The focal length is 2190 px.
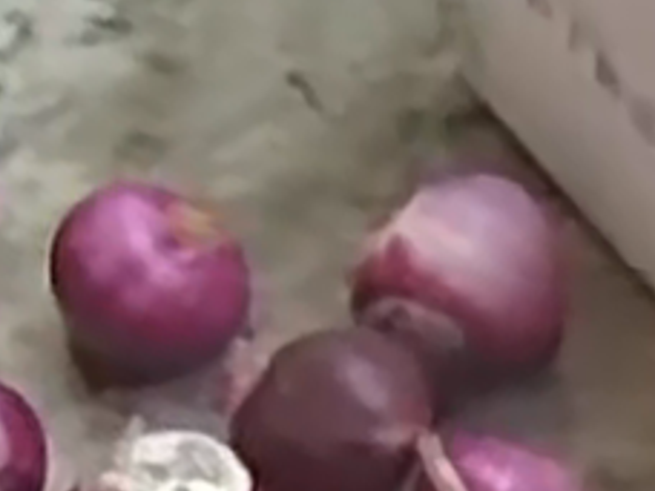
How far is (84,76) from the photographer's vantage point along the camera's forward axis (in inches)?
45.15

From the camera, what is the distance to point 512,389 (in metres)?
0.964

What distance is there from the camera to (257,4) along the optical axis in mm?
1176

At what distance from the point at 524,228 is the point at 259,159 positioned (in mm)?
205

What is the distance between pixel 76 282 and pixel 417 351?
0.152 meters

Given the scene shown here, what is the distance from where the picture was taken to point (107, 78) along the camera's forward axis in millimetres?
1149

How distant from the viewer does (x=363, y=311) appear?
942mm

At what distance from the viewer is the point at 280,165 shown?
1098 mm

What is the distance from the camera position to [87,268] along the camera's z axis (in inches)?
38.00

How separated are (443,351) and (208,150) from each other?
0.752 ft

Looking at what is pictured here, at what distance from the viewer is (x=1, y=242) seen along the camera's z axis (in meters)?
1.063

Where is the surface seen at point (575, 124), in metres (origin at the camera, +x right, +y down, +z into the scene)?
(0.115, -0.056, 1.015)

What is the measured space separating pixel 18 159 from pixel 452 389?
26.5cm

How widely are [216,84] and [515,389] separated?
27.3cm

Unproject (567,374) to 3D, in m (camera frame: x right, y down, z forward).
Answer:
(0.111, 0.060, 1.009)

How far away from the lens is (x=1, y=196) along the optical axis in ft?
3.538

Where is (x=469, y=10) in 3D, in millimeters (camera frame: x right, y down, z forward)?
(70, -116, 1083)
